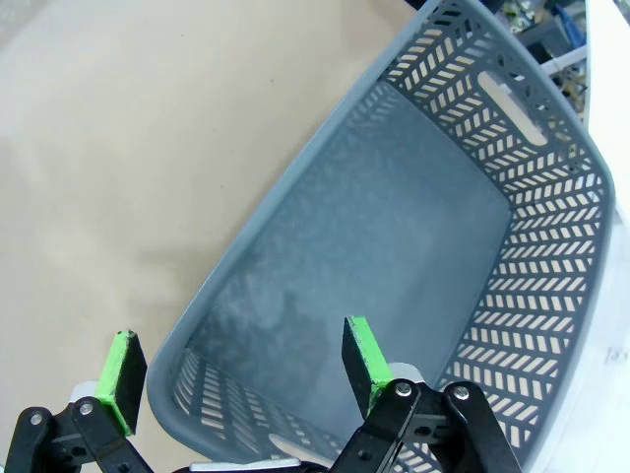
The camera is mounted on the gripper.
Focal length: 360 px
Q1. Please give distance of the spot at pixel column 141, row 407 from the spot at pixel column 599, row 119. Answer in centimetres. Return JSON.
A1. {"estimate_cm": 78}

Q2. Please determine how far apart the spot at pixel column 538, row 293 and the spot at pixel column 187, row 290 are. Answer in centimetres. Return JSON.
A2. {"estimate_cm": 28}

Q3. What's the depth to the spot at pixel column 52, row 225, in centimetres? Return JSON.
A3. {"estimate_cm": 21}

